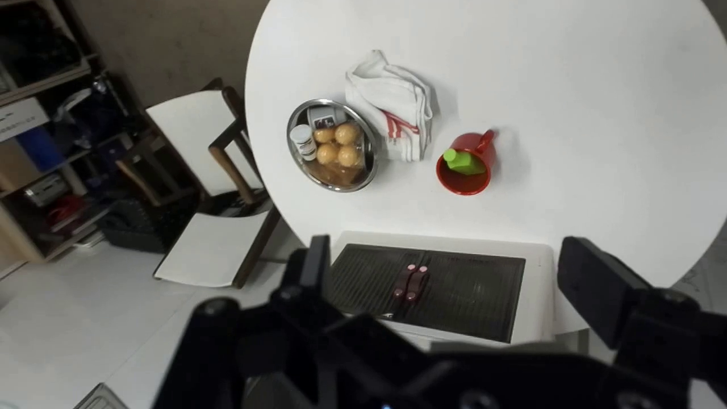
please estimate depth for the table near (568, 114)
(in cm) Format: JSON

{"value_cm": 67.9}

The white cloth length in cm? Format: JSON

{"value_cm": 19.4}

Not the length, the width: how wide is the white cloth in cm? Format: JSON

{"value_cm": 12.4}

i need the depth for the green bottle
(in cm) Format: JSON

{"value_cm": 71.1}

